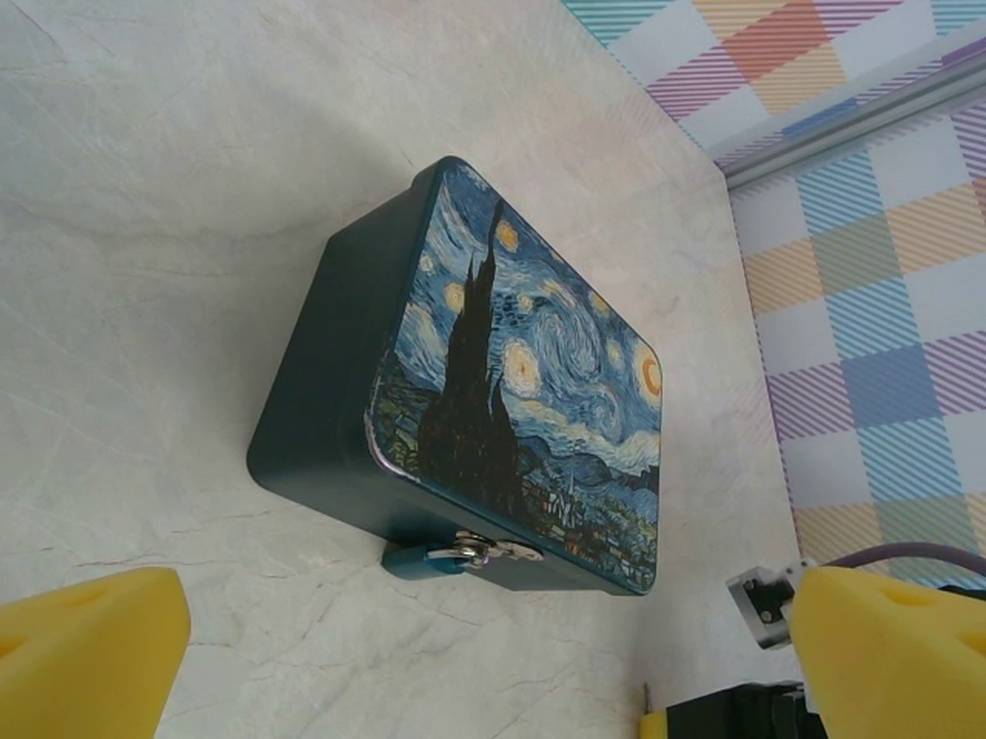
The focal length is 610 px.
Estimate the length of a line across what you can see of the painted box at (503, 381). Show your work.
Physical size ≈ 18.1 cm
Opposite edges: (305, 305), (659, 441)
Size in pixels = sqrt((659 - 305)^2 + (441 - 305)^2) = 379 px
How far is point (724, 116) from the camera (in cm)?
75.1
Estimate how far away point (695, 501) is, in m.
0.51
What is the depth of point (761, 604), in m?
0.34
